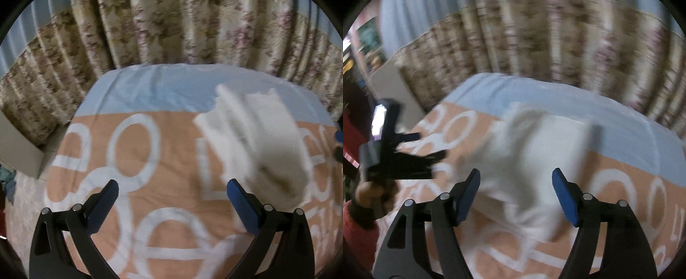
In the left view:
extra camera distance the floral curtain located at (171,32) compared to the point at (270,112) = 223 millimeters
closer: the point at (85,82) or the point at (210,121) = the point at (210,121)
the point at (191,235) vs the point at (83,48) nearer camera = the point at (191,235)
closer to viewer the point at (259,61) vs the point at (247,218) = the point at (247,218)
spatial distance the point at (191,235) to the floral curtain located at (171,32) = 723 millimeters
